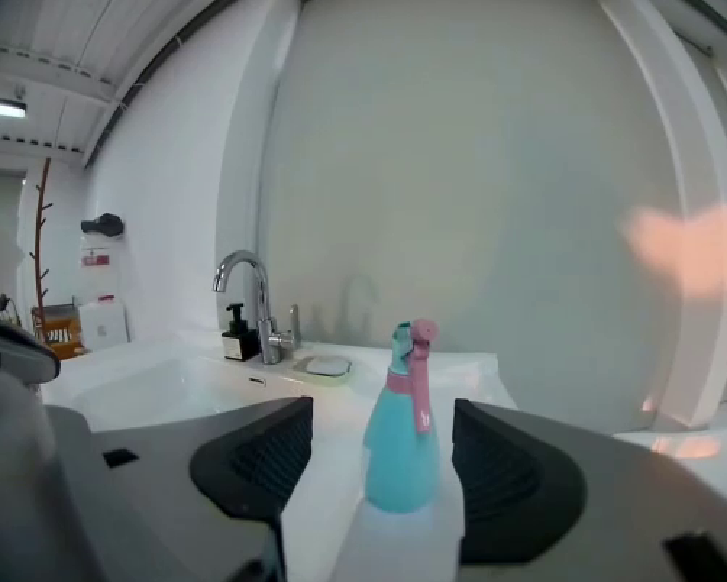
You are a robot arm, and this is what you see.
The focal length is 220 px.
Quick one: depth of the bottle at pixel (400, 429)? Not visible? Then just say N/A. -> 163 millimeters
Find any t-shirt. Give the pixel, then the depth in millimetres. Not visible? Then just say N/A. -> N/A
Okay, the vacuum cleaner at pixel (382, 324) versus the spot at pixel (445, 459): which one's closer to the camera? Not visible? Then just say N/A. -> N/A
